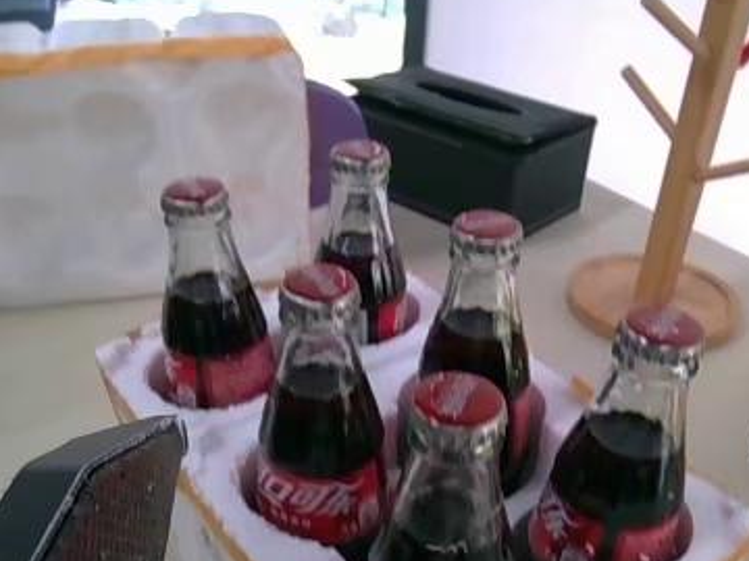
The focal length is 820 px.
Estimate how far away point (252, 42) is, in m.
0.535
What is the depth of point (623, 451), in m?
0.268
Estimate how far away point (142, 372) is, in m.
0.369
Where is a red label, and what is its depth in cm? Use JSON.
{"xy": [566, 539], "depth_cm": 28.5}
